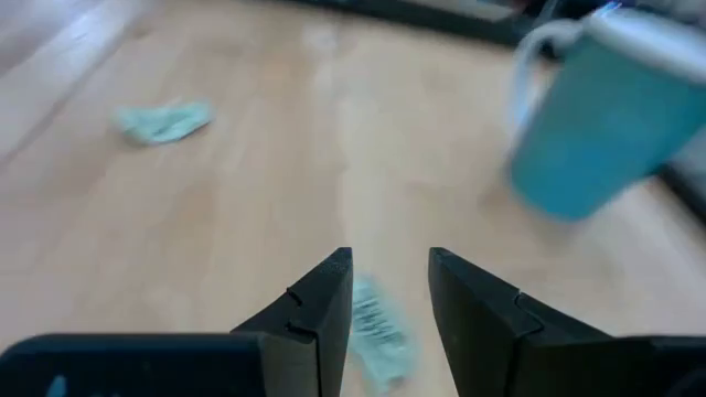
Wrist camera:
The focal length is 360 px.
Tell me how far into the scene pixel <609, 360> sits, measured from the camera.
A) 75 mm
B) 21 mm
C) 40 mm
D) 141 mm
C
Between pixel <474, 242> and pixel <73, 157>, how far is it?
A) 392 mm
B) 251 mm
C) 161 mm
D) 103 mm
B
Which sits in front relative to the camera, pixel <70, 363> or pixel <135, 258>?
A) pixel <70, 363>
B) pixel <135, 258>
A
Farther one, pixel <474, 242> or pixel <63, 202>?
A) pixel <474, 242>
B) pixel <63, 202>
A
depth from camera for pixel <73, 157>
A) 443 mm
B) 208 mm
B
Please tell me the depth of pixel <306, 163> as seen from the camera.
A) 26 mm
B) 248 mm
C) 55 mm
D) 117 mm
B
